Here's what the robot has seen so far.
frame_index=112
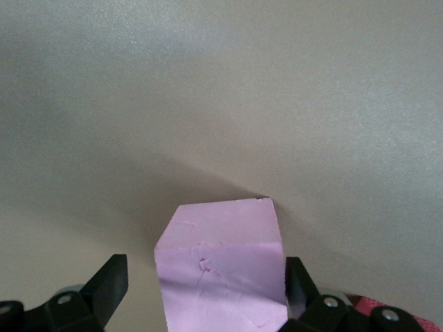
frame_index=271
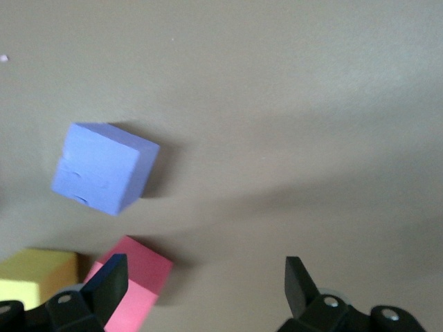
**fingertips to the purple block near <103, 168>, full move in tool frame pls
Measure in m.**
0.087 to the left; 0.058 up; 0.056 forward

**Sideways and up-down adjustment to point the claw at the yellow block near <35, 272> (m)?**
0.167 to the left; 0.043 down

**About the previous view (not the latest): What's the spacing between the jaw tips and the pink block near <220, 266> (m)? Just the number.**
0.041

